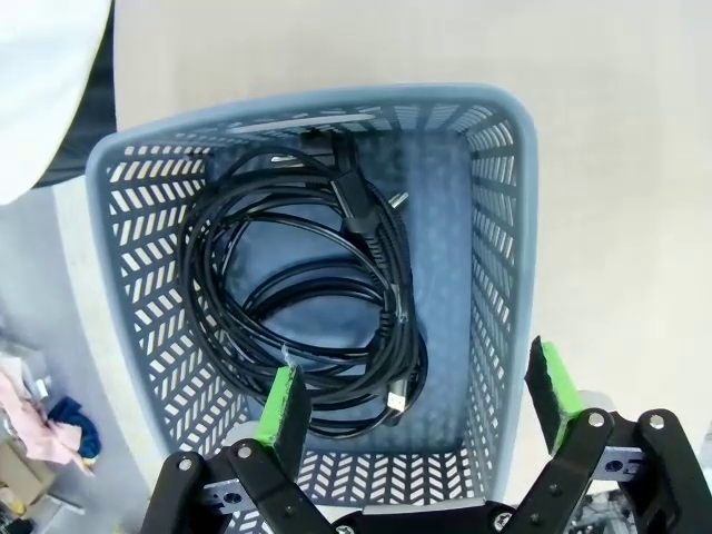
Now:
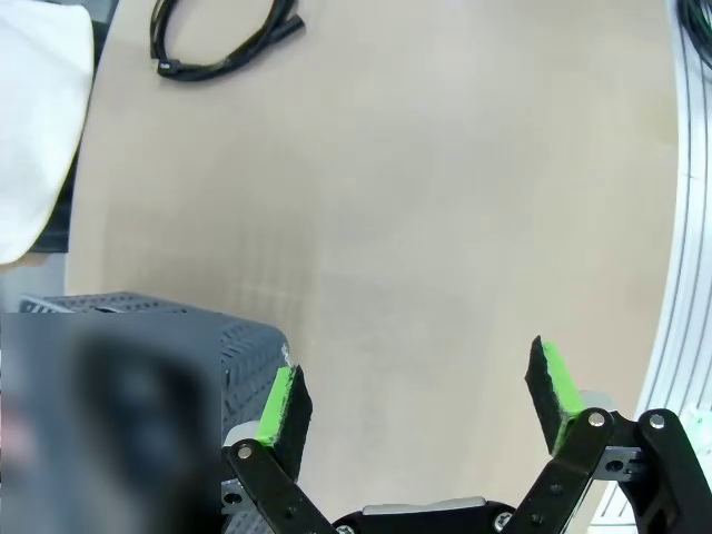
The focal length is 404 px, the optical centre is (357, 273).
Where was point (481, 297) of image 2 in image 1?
[641, 68]
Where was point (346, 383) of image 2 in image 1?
[541, 173]
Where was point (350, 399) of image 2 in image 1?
[548, 192]
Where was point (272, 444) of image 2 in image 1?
on the gripper
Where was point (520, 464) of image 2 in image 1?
[698, 237]
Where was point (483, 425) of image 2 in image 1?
[667, 198]
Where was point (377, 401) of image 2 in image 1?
[575, 187]
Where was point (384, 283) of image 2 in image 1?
[558, 59]
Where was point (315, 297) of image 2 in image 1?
[491, 82]
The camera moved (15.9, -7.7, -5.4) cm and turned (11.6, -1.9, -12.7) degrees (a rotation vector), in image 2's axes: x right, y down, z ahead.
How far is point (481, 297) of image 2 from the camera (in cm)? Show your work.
Same point in image 1: (641, 68)
Lens distortion: too large to triangulate
Estimated depth ≈ 29.6 cm
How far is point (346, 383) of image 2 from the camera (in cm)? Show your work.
Same point in image 1: (541, 173)
Lens distortion: too large to triangulate
Estimated depth ≈ 32.3 cm
